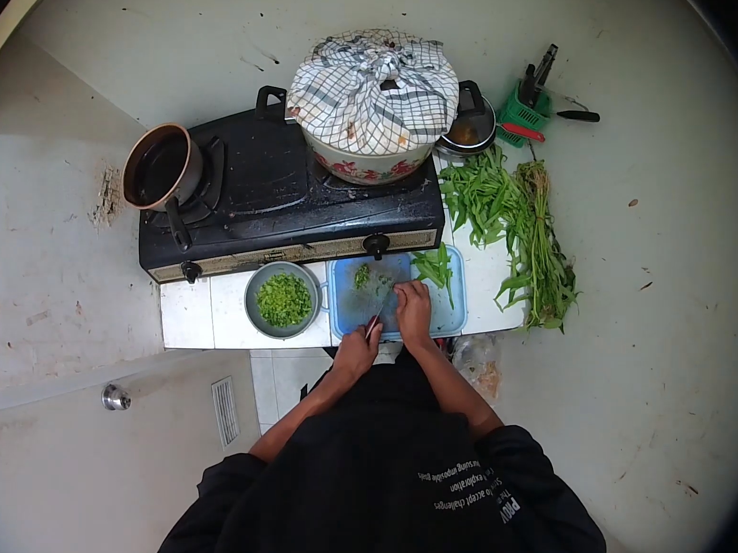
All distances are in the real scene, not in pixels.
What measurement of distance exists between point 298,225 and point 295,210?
0.114ft

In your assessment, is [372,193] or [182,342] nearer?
[372,193]

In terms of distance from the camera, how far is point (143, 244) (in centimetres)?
54.7

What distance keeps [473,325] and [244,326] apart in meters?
0.550

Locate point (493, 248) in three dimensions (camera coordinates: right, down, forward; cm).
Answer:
(31.0, -7.0, 67.7)

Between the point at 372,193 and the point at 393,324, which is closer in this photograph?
the point at 372,193

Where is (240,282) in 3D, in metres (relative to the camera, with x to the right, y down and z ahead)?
(-0.312, 0.013, 0.667)

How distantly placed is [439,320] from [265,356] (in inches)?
42.50

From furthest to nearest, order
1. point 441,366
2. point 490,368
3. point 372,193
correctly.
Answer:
point 490,368
point 372,193
point 441,366

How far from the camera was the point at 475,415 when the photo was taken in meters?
0.395

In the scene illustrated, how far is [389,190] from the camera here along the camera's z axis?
0.558m

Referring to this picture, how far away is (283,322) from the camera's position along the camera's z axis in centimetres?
62.8

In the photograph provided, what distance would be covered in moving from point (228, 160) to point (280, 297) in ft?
1.082

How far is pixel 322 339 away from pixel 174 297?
421 mm

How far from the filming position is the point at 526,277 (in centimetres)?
62.7

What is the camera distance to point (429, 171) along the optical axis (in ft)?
1.842

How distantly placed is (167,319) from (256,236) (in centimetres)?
39.3

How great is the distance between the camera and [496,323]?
0.659 meters

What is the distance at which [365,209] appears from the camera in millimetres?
552

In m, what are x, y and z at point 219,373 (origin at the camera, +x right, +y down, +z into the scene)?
(-0.638, 0.420, 1.096)

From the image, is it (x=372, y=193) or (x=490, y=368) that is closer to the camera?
(x=372, y=193)

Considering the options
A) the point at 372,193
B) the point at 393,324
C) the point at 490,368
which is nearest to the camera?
the point at 372,193

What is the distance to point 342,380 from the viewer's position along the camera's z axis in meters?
0.498
